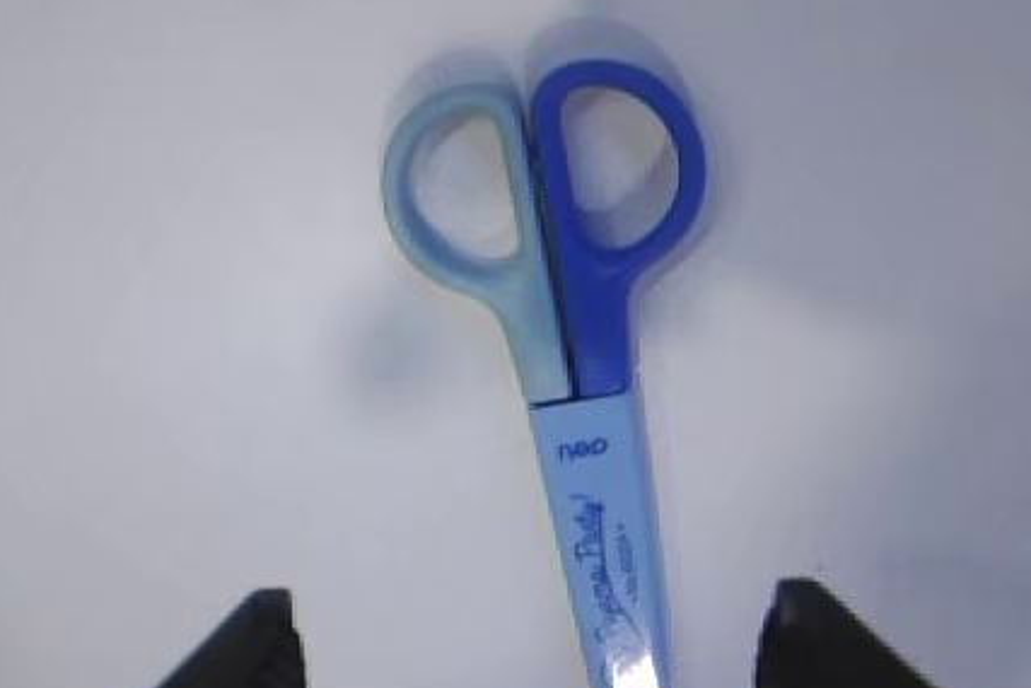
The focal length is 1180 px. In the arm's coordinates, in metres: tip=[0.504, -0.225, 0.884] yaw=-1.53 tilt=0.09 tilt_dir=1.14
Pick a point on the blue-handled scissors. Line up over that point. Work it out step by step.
Blue-handled scissors: at (575, 353)
Where the gripper would land: (553, 330)
Error right in the picture ≈ 0.004 m
Error up in the picture ≈ -0.004 m
Picture right, in the arm's axes = (cos(yaw), sin(yaw)) = (cos(-1.53), sin(-1.53)) = (0.041, -0.999)
Picture up, in the arm's axes = (-sin(yaw), cos(yaw)) = (0.999, 0.041)
Move = error right * picture right + error up * picture up = 0.004 * (0.041, -0.999) + (-0.004) * (0.999, 0.041) = (-0.004, -0.004) m
Goal = tip + move = (0.504, -0.225) + (-0.004, -0.004) = (0.500, -0.229) m
Distance to move = sqrt((-0.004)^2 + (-0.004)^2) = 0.006 m
Lined up to begin with (within 0.02 m)? 0.006 < 0.02, so yes
